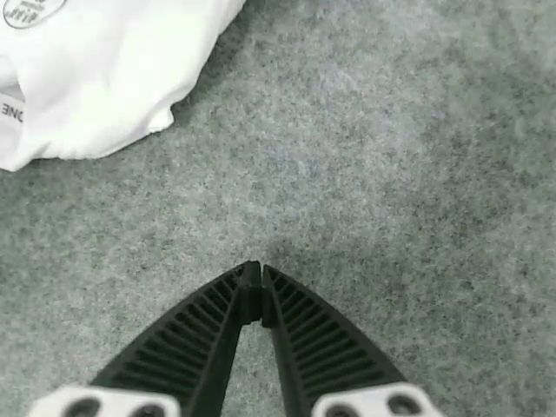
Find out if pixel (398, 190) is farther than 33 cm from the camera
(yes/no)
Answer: no
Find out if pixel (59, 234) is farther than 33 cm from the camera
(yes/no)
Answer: no
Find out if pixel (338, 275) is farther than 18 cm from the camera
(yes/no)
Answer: no
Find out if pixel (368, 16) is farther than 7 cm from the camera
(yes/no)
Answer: yes
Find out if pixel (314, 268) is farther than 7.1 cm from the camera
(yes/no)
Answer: yes
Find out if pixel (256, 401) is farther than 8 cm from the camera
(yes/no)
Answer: yes
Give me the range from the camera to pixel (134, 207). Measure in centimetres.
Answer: 14.0
